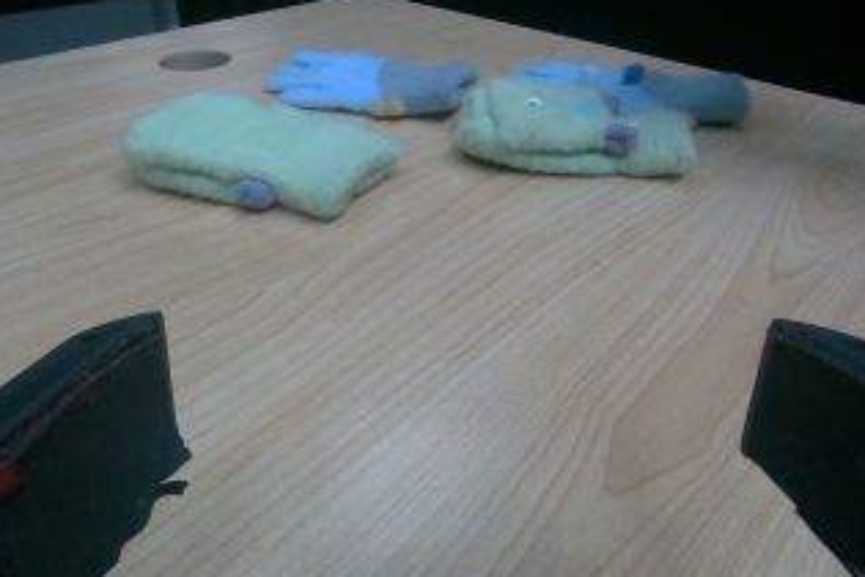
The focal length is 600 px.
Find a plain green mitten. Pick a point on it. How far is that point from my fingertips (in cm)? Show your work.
Where the fingertips would meet: pixel (454, 358), depth ≈ 11.4 cm
Plain green mitten: pixel (223, 146), depth ≈ 25.9 cm
Ahead = object depth − fingertip depth = 25.9 − 11.4 = 14.5 cm
Right of the fingertips ≈ -8.8 cm
Down from the fingertips ≈ -8.2 cm
Total distance = √(ahead² + right² + down²) = √(14.5² + (-8.8)² + (-8.2)²) = 18.8 cm
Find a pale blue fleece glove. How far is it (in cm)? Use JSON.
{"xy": [704, 94], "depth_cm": 33.6}
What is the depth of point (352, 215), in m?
0.254
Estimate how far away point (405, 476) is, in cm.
15.1
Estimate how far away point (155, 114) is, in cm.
27.0
